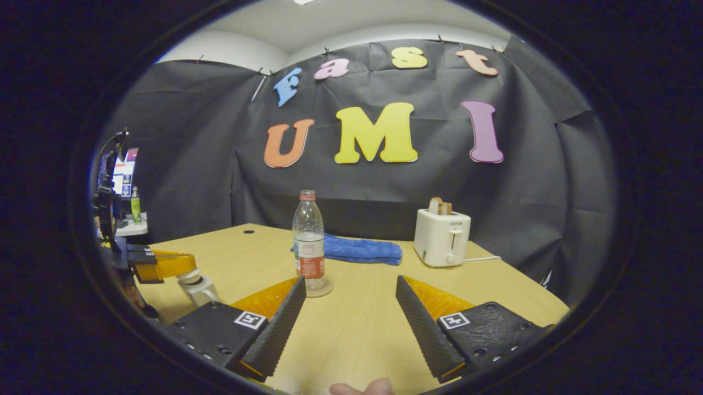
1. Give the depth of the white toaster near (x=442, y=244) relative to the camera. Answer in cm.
43.1 centimetres.
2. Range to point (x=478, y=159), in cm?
54.8 centimetres.
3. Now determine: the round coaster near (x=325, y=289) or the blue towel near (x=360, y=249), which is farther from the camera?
The blue towel.
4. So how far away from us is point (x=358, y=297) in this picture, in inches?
12.9 inches.
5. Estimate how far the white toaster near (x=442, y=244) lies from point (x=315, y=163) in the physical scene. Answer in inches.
26.8 inches.
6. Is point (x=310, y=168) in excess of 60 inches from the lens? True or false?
False.
